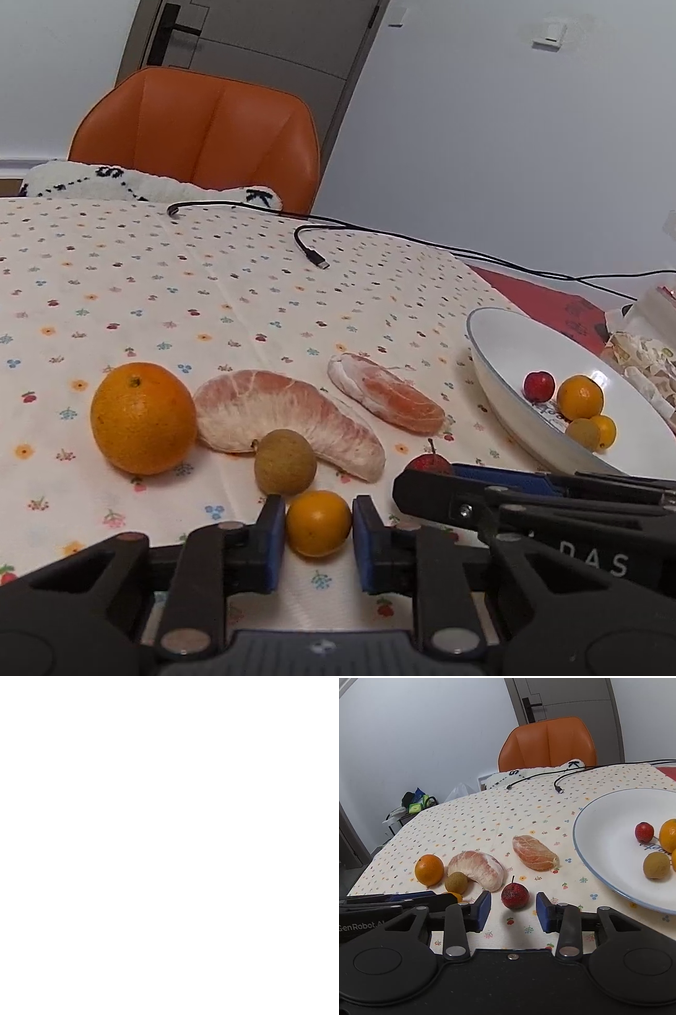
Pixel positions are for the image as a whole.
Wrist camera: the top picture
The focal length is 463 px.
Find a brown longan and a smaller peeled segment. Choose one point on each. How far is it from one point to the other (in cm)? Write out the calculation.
Brown longan: at (284, 461), depth ≈ 17.2 cm
Smaller peeled segment: at (386, 400), depth ≈ 24.0 cm
Difference in the image plane ≈ 5.2 cm
Depth difference = 24.0 - 17.2 = 6.8 cm
Straight-line distance = sqrt(difference in the image plane^2 + depth difference^2) = sqrt(5.2^2 + 6.8^2) = 8.6 cm
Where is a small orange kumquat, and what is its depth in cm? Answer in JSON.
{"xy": [318, 523], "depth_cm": 15.1}
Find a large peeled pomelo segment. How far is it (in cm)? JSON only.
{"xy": [286, 421], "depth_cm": 19.7}
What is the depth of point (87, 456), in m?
0.162
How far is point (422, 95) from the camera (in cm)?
123.0
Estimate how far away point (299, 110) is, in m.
0.759
